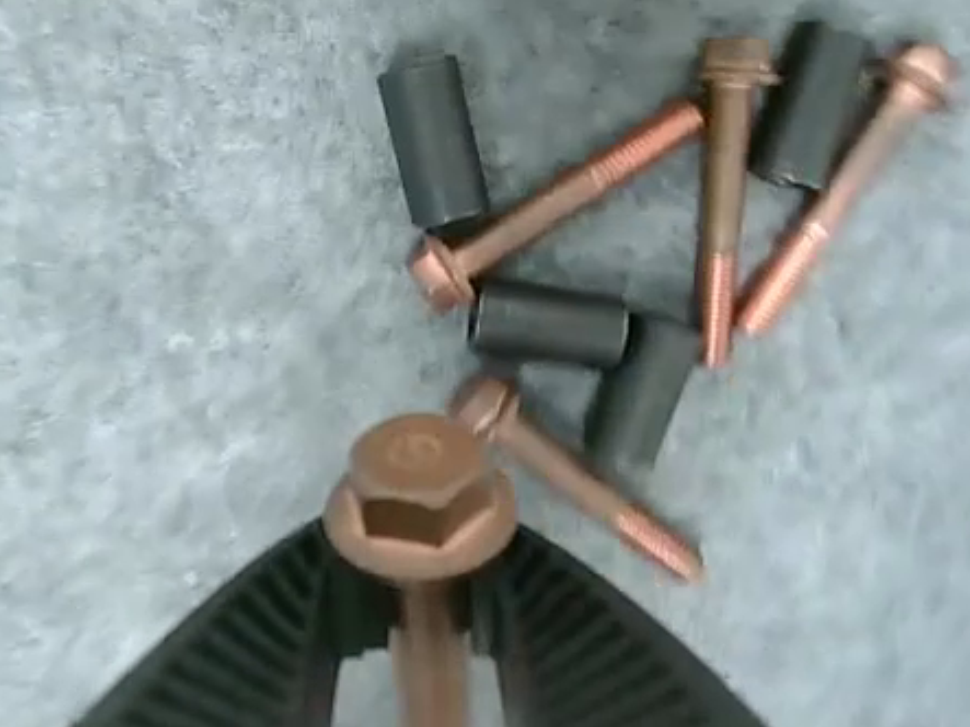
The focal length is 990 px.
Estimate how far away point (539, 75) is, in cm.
22.6
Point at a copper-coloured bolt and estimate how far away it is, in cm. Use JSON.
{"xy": [487, 401], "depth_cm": 22.4}
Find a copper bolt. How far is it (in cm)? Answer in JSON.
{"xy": [443, 270], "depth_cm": 21.9}
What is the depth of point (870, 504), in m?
0.25
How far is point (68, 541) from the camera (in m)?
0.23
